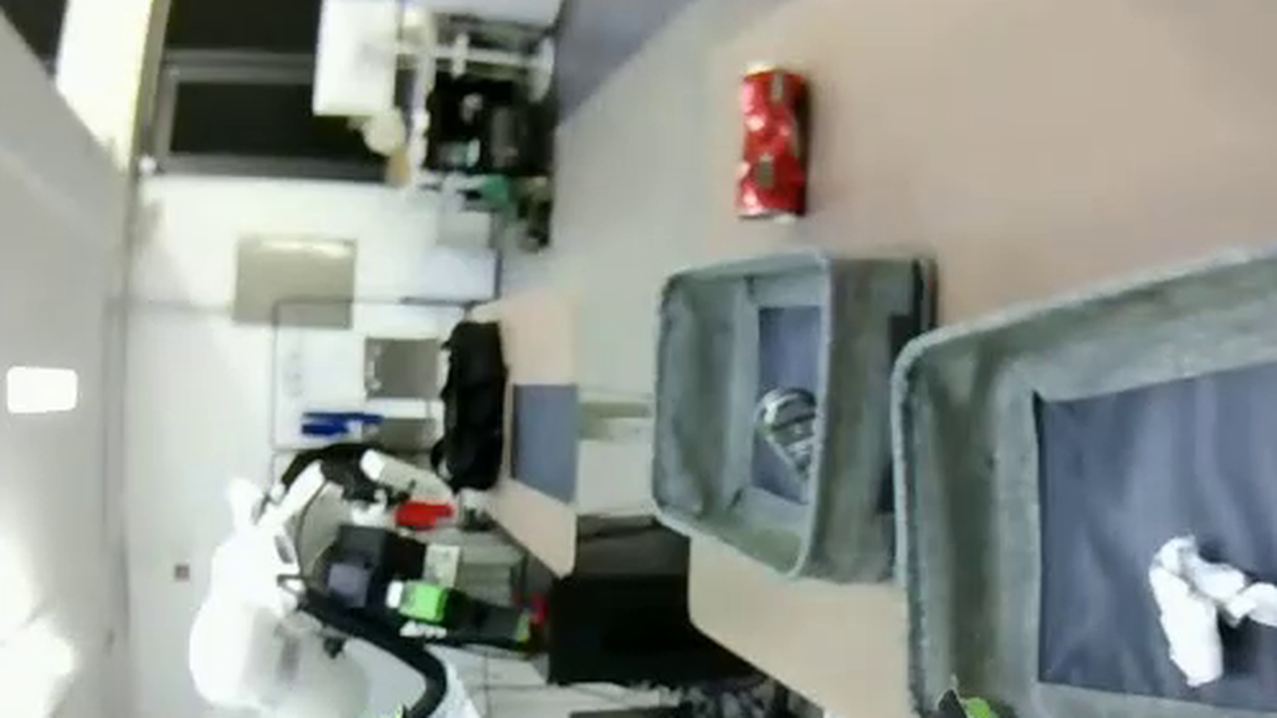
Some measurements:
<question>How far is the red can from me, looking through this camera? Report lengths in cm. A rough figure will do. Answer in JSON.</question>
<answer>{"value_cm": 73}</answer>
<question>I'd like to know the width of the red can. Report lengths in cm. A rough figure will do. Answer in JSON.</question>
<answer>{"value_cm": 6}</answer>
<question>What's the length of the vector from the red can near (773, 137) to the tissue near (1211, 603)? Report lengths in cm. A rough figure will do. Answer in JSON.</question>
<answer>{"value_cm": 53}</answer>
